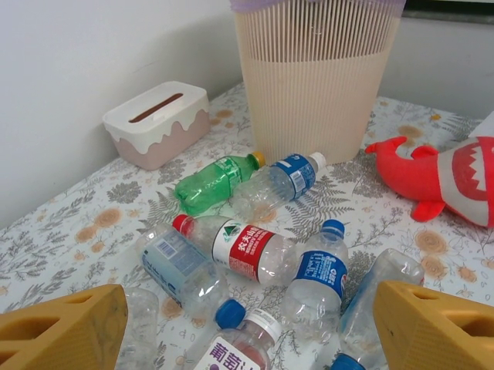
What's the physical length of the green bottle? Round it. Answer: 0.16 metres
Width across the green bottle, please. Round it. Answer: 0.06 metres
Find the depth of the green bottle. Round it. Answer: 0.46 metres
Please tell me the depth of the white cap at 258,316 as seen from the camera. Round it. Answer: 0.31 metres
